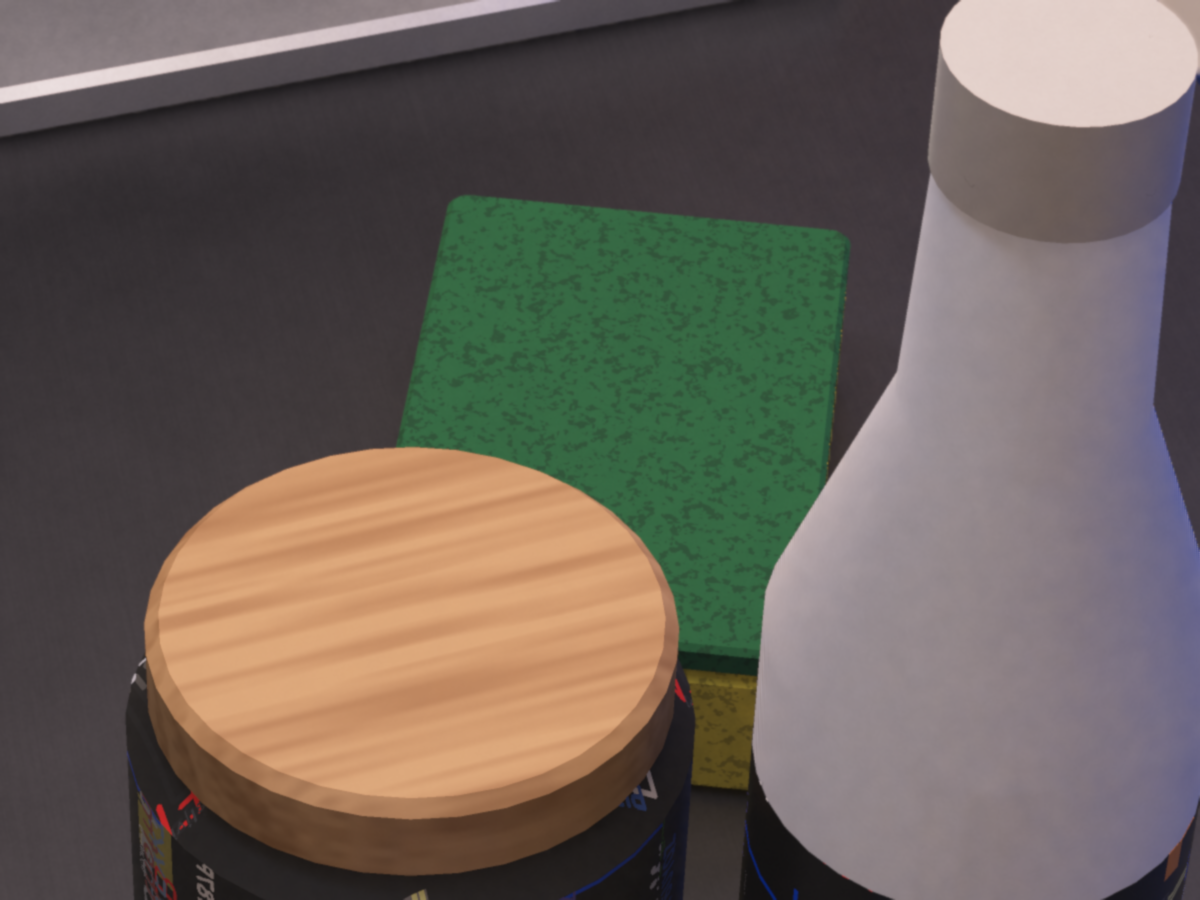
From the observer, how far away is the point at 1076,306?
0.531 metres

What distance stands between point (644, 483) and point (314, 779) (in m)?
0.165

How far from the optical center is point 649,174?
0.878 m

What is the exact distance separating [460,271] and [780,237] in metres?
0.059

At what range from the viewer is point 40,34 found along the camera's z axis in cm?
88.5

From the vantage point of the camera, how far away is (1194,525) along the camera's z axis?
31.80 inches

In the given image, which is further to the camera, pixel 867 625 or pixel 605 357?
pixel 605 357

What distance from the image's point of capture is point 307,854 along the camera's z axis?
24.11 inches

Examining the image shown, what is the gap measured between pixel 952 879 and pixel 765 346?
227 mm

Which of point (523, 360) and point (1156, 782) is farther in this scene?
point (523, 360)

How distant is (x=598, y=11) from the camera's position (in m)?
0.909

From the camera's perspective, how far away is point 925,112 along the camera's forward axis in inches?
35.29

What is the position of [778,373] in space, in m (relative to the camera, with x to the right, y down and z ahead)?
(0.031, -0.013, 0.783)

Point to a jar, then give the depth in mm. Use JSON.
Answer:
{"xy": [410, 694], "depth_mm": 619}

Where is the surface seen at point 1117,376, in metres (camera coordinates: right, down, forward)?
(0.062, -0.009, 0.541)

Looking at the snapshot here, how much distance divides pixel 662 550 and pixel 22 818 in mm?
114

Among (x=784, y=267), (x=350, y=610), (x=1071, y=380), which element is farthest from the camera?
(x=784, y=267)

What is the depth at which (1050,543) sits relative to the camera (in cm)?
55.1
